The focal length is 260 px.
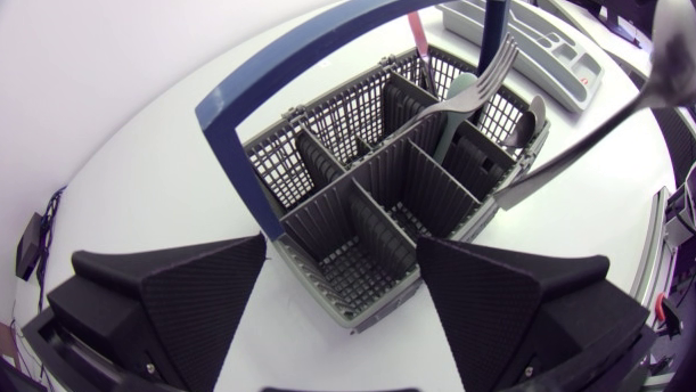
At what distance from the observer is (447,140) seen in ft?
0.660

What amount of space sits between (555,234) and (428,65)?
0.793 ft

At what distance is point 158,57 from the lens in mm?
411

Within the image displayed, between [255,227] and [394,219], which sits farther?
[255,227]

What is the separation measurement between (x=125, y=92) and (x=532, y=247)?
0.806 m

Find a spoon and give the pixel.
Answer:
(607, 127)

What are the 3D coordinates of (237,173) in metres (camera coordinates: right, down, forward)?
(-0.046, -0.009, 0.101)

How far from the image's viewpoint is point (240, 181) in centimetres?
10.5

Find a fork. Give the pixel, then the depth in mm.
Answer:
(449,103), 156 mm

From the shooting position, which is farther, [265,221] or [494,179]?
[494,179]

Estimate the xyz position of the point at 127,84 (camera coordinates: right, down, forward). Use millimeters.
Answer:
(-517, -246, 394)

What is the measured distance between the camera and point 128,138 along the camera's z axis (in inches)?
16.22

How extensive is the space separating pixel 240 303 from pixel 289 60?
8.5cm

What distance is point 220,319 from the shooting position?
6.5cm

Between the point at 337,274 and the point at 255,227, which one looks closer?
the point at 337,274

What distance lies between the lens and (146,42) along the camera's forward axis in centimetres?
36.2

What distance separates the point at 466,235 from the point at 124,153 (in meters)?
0.609

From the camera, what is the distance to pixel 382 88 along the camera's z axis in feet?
0.760

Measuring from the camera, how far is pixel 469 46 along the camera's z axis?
16.02 inches
